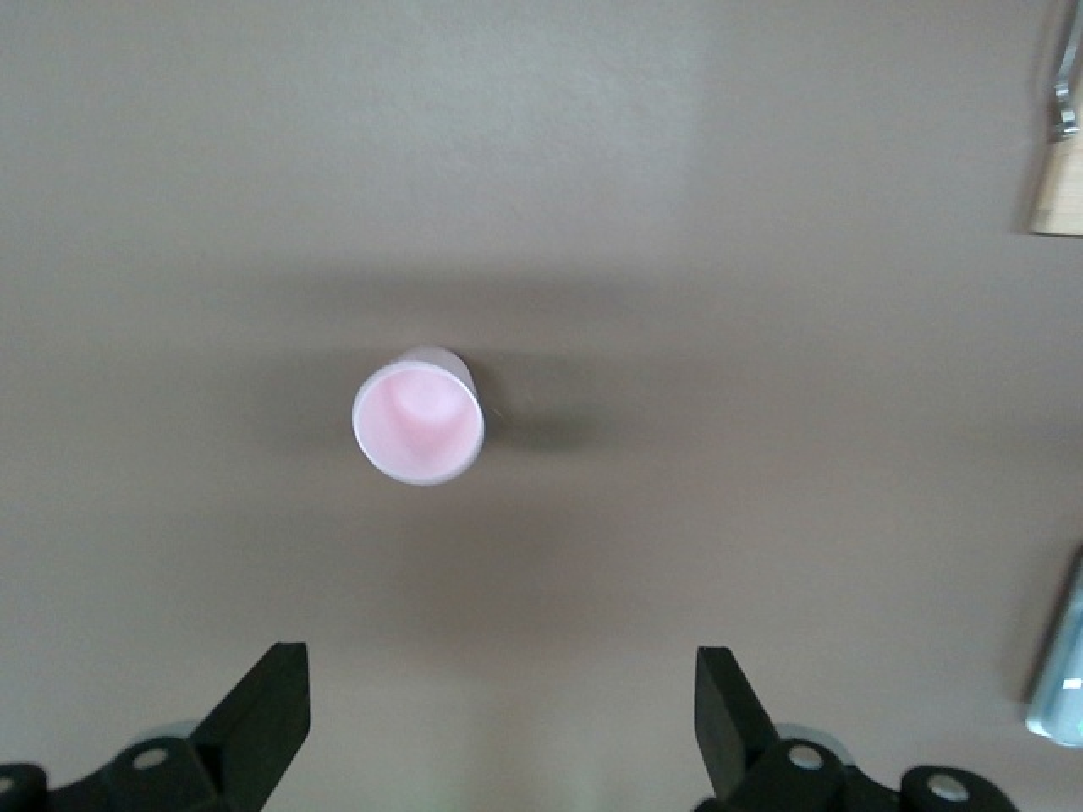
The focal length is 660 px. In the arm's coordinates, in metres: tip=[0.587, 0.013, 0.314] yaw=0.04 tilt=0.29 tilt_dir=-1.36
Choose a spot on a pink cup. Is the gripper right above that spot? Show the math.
Pink cup: pixel (418, 423)
Where the gripper would land: (507, 336)
Offset right in the picture ≈ -0.064 m
Offset up in the picture ≈ -0.055 m
Picture right, in the arm's axes = (cos(yaw), sin(yaw)) = (cos(0.04), sin(0.04)) = (0.999, 0.040)
Picture up, in the arm's axes = (-sin(yaw), cos(yaw)) = (-0.040, 0.999)
Move = offset right × picture right + offset up × picture up = -0.064 × (0.999, 0.040) + (-0.055) × (-0.040, 0.999) = (-0.062, -0.058) m
Target = tip + move = (0.587, 0.013) + (-0.062, -0.058) = (0.525, -0.045) m
Length of the move = √((-0.062)² + (-0.058)²) = 0.085 m
Lined up (within 0.02 m)? 0.085 ≥ 0.02, so no
